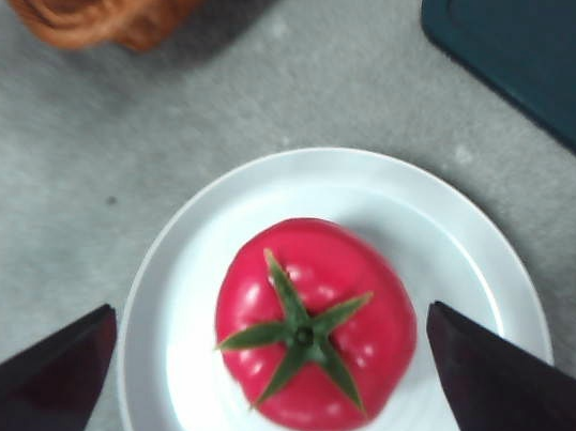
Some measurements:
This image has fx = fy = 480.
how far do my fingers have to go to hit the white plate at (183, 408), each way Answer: left: 43 millimetres, down: 102 millimetres and forward: 75 millimetres
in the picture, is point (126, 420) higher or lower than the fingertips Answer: lower
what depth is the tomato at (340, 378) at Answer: approx. 159 millimetres
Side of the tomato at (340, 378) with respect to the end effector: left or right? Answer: right
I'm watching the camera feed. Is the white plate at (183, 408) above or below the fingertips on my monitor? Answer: below
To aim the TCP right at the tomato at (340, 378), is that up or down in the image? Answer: down
